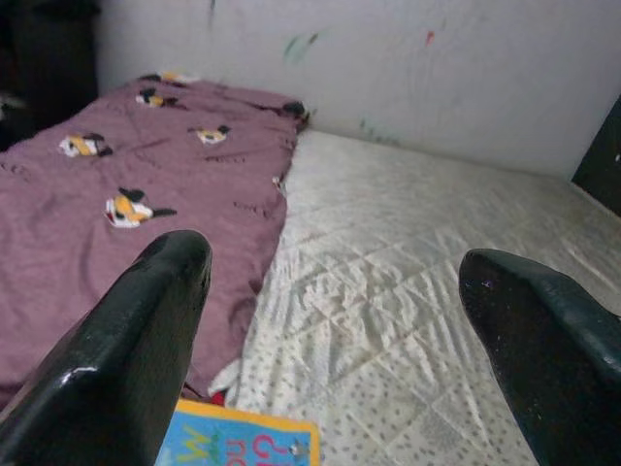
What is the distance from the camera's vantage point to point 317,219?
0.876m

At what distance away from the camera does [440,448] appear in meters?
0.468

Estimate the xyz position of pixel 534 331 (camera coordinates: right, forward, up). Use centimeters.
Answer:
(4.0, 7.2, -1.8)

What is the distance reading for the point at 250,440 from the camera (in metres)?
0.417

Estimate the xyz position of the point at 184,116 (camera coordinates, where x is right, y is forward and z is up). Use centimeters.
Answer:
(-37.6, 115.8, 34.0)

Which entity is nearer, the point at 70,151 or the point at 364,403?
the point at 364,403

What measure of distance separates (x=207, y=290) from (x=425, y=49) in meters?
1.387

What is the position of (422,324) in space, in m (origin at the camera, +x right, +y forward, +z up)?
(0.179, 0.648, -0.150)

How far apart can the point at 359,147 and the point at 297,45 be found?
0.388 meters

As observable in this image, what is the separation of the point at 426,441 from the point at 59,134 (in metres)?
0.991

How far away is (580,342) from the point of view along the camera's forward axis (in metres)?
0.061

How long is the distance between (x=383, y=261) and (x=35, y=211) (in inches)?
24.77

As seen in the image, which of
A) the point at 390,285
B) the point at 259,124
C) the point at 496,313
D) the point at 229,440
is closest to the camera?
the point at 496,313

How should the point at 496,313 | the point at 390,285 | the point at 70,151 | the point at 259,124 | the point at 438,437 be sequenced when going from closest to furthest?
the point at 496,313, the point at 438,437, the point at 390,285, the point at 70,151, the point at 259,124

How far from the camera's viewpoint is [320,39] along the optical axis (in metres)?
1.281

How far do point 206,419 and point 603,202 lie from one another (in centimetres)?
143.2

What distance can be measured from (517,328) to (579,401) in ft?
0.058

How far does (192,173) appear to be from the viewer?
89.4cm

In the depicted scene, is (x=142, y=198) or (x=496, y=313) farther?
(x=142, y=198)

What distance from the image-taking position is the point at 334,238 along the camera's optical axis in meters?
0.825

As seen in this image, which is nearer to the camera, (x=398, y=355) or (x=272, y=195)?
(x=398, y=355)

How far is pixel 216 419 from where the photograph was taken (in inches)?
16.71

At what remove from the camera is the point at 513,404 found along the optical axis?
0.263ft
